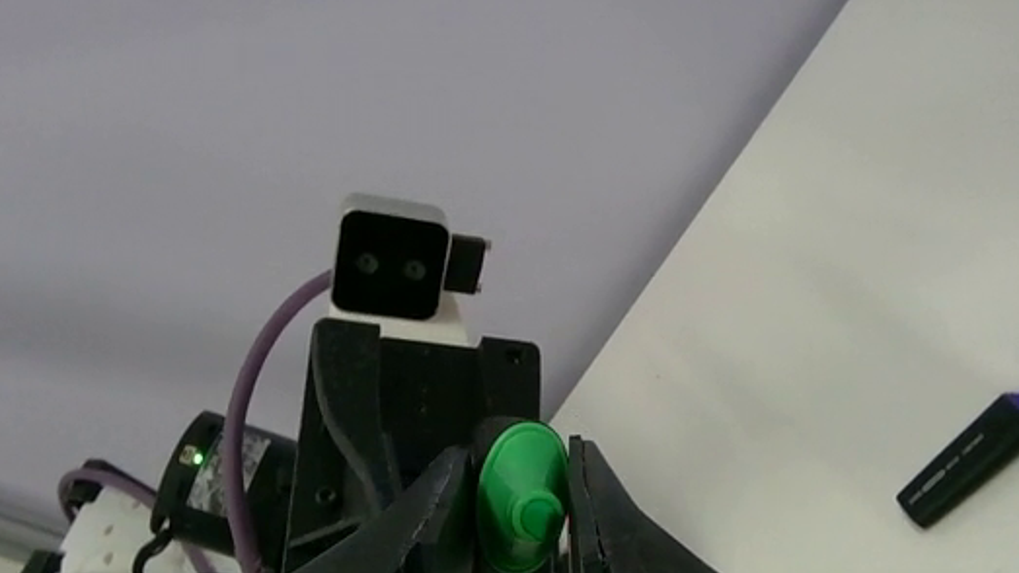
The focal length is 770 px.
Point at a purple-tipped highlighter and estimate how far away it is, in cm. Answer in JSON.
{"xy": [1010, 423], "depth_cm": 35.3}
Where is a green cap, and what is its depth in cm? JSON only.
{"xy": [521, 486], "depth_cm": 11.8}
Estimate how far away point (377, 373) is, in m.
0.25
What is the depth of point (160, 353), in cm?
65.7
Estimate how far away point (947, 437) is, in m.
0.39
